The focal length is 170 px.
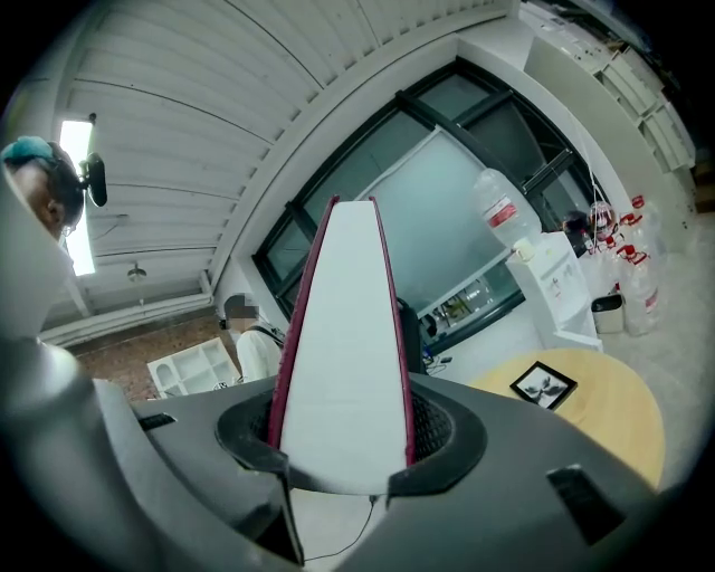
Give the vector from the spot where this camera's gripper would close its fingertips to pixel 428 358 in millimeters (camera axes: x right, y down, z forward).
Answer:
(664, 574, 1253)

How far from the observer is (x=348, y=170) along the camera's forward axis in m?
1.557

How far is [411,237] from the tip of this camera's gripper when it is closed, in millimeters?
1454

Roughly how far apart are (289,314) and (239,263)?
93.1cm

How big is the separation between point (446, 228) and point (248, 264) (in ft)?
7.512

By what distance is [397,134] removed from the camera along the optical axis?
1.301m

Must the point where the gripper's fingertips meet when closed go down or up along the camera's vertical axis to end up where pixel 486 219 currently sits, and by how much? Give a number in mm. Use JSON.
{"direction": "up", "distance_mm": 430}

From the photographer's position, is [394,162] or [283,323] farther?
[283,323]

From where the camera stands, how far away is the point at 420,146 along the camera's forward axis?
1184 mm

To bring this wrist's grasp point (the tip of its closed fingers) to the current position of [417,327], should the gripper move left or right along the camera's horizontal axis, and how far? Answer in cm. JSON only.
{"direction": "right", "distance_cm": 35.1}

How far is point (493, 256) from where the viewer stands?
1.139 m

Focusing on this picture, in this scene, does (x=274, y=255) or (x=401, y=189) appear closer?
(x=401, y=189)

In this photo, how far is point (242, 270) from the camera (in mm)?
1878

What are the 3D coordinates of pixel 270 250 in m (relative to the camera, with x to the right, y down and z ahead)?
(-1.150, -0.505, 2.170)

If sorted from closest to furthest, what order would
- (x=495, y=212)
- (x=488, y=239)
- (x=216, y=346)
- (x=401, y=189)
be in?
(x=495, y=212)
(x=488, y=239)
(x=401, y=189)
(x=216, y=346)

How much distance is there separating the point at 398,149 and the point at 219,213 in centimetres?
201.3

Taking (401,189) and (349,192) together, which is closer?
(401,189)

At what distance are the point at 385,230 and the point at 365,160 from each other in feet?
2.602

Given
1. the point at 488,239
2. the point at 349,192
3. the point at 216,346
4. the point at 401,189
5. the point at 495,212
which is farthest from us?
the point at 216,346

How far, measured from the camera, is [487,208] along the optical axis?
27.54 inches

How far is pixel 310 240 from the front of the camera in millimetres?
1640

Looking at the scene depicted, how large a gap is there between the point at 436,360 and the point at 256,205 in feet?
7.636

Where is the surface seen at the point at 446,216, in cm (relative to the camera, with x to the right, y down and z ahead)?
(76.2, -58.9, 123.4)

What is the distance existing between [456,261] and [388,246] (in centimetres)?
60.2

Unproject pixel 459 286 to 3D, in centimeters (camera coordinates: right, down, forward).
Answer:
(88.7, -0.6, 128.3)

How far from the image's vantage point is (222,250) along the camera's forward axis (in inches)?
73.02

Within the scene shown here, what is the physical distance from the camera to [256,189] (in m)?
1.467
